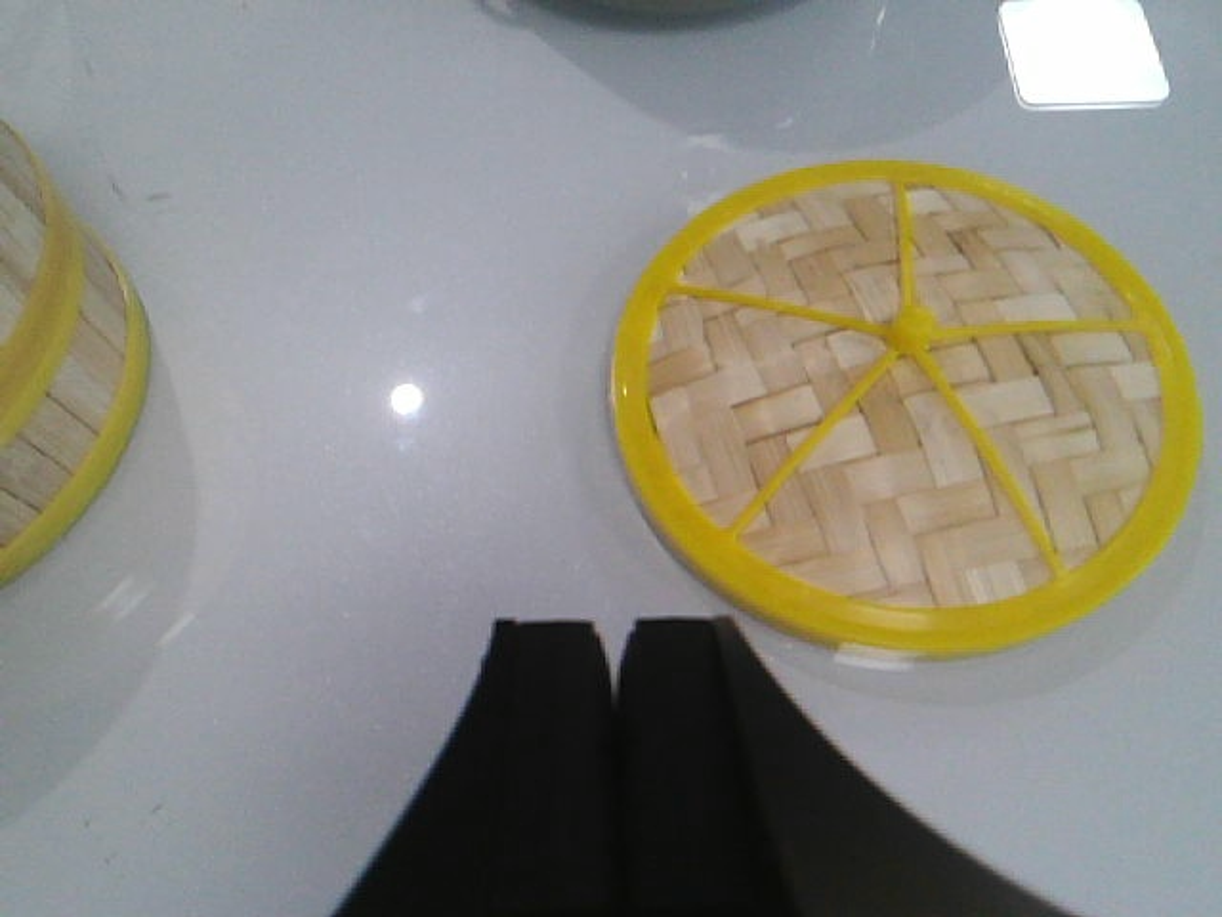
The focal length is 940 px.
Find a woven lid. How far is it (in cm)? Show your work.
Position in the image: (909, 415)
Edges: (615, 373), (1197, 440)
Size in pixels = √((1197 - 615)² + (440 - 373)²) = 586 px
Real size ≈ 21.5 cm
Distance from the camera = focal length × real size / size in pixels = 940 × 21.5 / 586 = 34.5 cm
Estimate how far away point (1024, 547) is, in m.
0.33
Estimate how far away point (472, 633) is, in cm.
34.6
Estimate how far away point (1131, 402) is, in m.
0.35
